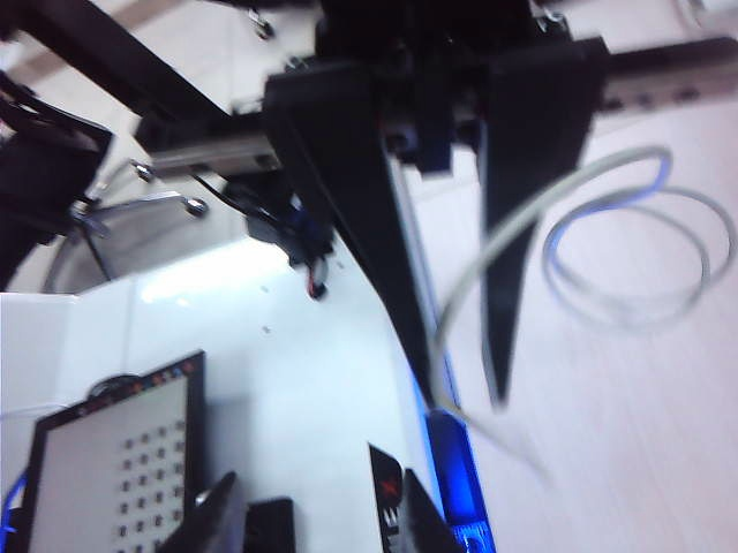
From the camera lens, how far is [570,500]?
0.38 metres

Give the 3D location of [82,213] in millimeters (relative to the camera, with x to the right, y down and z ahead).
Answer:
(-985, -205, 1772)

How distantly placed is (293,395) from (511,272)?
416 mm

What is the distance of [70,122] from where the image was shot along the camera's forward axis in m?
1.52

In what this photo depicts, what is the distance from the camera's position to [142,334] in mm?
623

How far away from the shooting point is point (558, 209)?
0.49 metres

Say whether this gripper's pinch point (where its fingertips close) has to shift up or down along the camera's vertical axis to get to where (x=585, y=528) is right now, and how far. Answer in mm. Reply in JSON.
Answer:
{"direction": "down", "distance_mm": 142}

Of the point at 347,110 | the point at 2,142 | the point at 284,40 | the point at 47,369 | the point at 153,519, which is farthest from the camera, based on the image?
the point at 284,40

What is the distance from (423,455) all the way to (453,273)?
168mm

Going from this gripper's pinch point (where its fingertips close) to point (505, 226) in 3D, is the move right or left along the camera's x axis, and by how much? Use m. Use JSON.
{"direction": "right", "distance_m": 0.040}

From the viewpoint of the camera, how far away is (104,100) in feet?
7.65

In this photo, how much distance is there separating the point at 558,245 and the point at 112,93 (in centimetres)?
39.1

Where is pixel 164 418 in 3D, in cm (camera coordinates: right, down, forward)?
(-19.8, 13.5, 49.3)

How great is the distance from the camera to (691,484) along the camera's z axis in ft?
1.19

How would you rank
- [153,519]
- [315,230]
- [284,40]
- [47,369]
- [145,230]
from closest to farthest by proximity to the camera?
[153,519] → [315,230] → [47,369] → [145,230] → [284,40]

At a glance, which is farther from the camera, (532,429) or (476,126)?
(532,429)

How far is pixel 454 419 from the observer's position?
17.33 inches

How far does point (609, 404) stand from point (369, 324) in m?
0.22

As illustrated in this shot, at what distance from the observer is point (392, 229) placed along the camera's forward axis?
128 millimetres

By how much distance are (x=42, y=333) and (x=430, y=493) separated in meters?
0.52

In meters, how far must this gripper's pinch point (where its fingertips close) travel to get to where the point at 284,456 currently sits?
0.42

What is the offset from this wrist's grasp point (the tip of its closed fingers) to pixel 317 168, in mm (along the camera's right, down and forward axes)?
(-6, -65, 40)

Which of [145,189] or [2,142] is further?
[145,189]

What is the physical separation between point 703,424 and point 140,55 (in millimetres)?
497

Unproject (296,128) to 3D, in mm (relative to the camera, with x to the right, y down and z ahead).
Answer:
(-20, -37, 133)

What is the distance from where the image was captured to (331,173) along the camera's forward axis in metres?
0.13

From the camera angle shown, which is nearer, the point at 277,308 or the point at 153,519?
the point at 153,519
